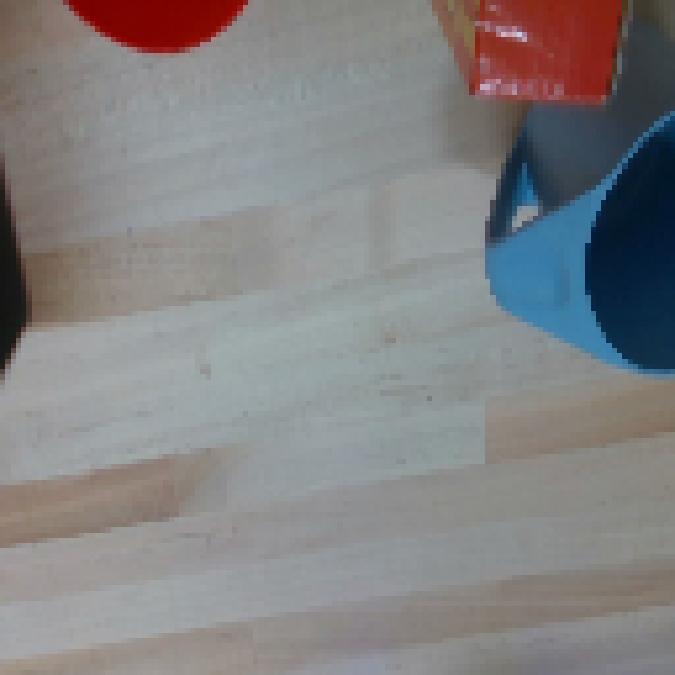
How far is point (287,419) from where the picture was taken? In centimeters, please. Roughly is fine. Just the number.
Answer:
35
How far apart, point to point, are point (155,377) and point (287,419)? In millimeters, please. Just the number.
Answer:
70
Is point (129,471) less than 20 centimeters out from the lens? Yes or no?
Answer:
No
